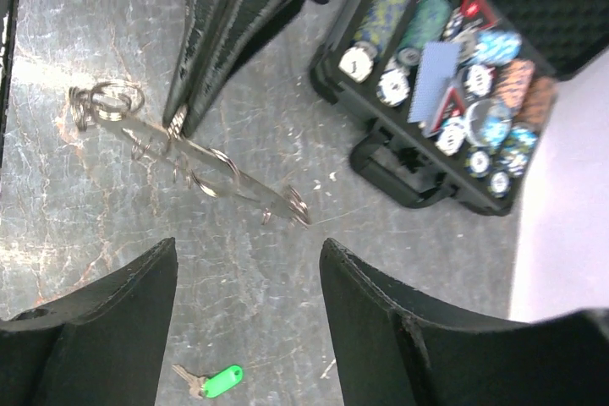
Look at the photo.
For the green key at [227, 378], what's the left/right correction for the gripper?
1. right: 0.026 m
2. left: 0.026 m

2. left: 0.026 m

How far forward, along the gripper's axis, is the green key at [227, 378] from the tips of the jaws?
1. 0.012 m
2. 0.006 m
3. 0.026 m

3. 0.026 m

